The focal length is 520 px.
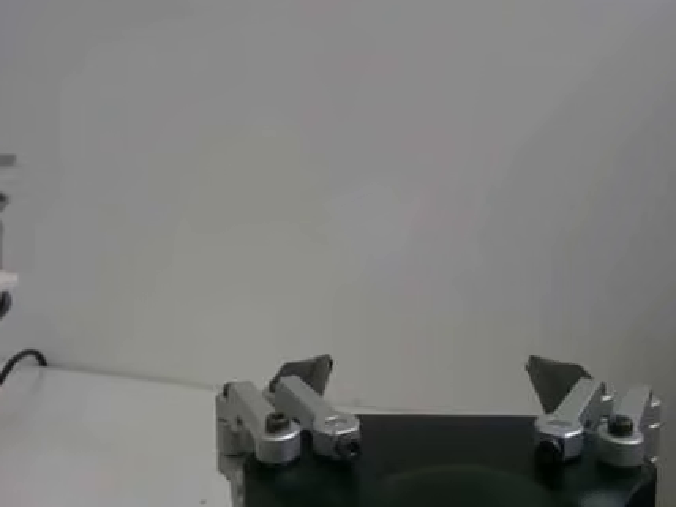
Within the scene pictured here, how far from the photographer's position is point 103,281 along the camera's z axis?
61.2cm

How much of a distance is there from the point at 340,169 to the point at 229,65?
0.516 ft

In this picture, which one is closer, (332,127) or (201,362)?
(332,127)

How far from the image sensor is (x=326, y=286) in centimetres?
57.0

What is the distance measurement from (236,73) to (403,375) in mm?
368

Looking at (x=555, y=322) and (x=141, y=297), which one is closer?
(x=555, y=322)

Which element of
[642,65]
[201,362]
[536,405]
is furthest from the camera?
[201,362]

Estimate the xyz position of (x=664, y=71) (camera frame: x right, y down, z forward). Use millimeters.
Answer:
(327, -183, 474)

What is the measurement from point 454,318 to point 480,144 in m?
0.187

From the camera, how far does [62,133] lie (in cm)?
59.6

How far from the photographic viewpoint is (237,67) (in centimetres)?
55.1

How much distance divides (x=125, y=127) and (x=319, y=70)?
0.218 metres

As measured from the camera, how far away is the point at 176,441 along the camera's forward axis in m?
0.499

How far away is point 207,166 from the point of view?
1.879ft

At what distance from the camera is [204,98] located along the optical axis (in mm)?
563

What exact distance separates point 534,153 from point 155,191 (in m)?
0.406

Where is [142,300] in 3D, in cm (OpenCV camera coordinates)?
(-21.3, 5.2, 60.8)

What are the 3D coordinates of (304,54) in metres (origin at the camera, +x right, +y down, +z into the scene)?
(-0.033, -0.205, 0.537)

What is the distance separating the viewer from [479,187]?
525 millimetres

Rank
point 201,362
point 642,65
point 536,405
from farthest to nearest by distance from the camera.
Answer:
1. point 201,362
2. point 536,405
3. point 642,65

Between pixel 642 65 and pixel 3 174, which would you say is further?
pixel 3 174

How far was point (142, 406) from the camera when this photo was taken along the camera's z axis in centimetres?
55.6

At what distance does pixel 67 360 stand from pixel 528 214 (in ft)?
1.776
